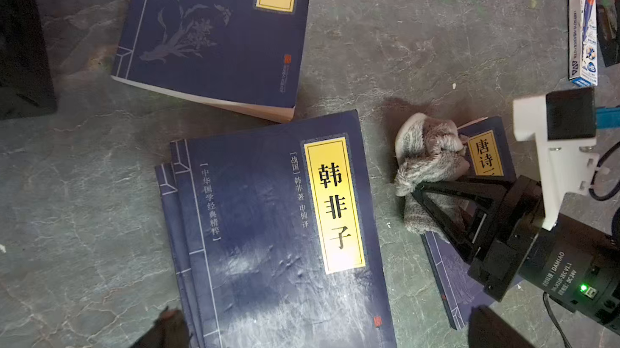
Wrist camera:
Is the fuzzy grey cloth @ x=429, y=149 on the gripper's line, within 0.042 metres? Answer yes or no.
no
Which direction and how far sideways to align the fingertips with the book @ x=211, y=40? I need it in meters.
0.091 metres to the left
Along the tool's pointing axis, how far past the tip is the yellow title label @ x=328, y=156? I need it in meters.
approximately 0.120 metres
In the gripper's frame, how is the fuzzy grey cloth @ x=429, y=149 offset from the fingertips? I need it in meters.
0.094 metres to the right, 0.024 metres down, 0.181 metres forward
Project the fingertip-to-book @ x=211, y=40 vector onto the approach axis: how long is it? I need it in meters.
approximately 0.177 metres
